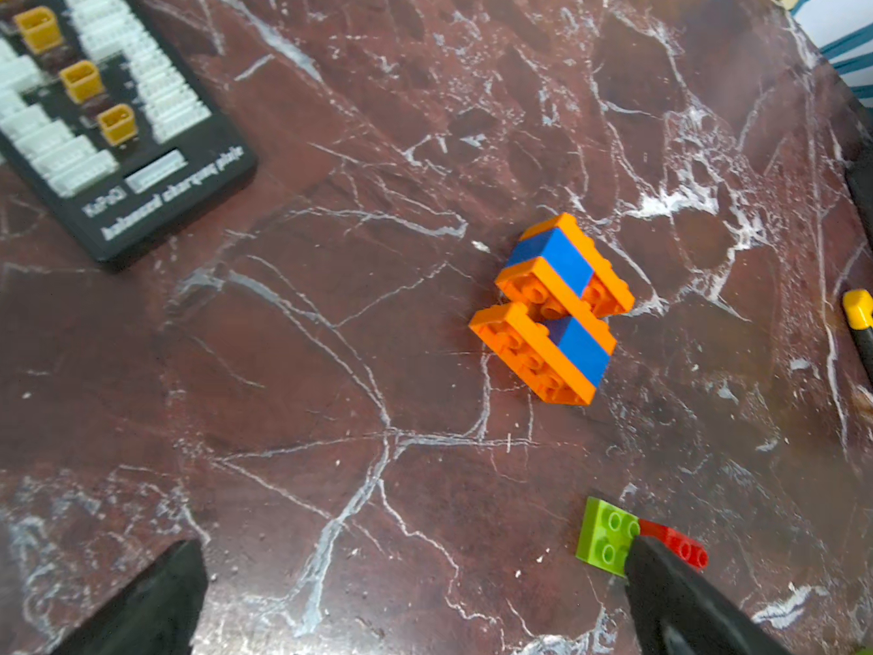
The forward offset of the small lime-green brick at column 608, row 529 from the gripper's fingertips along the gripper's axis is 3.9 in.
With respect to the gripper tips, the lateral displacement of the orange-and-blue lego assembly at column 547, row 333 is 2.6 in to the right.
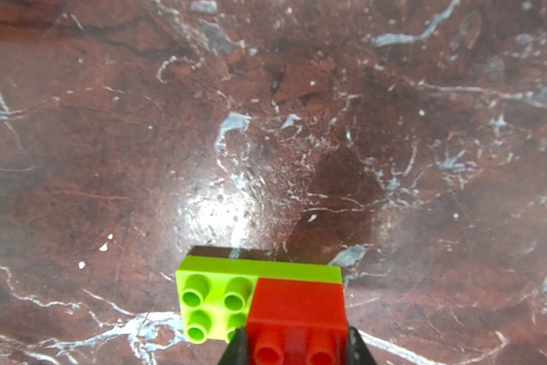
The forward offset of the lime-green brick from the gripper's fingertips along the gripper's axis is 0.6 in.
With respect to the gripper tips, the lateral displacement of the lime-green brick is 1.2 in to the left.
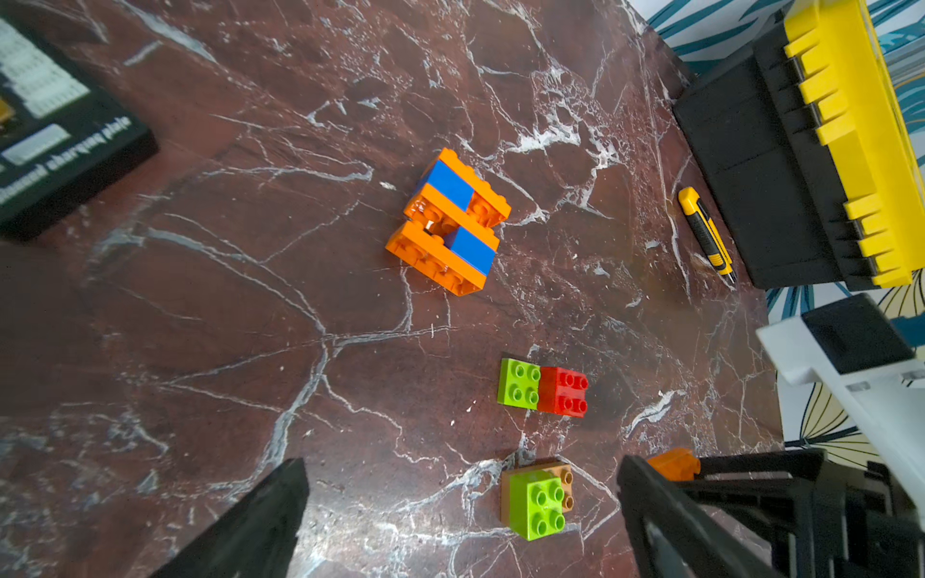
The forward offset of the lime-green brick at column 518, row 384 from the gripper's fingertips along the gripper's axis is 5.0 in.
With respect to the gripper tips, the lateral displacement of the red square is 3.0 in to the right.
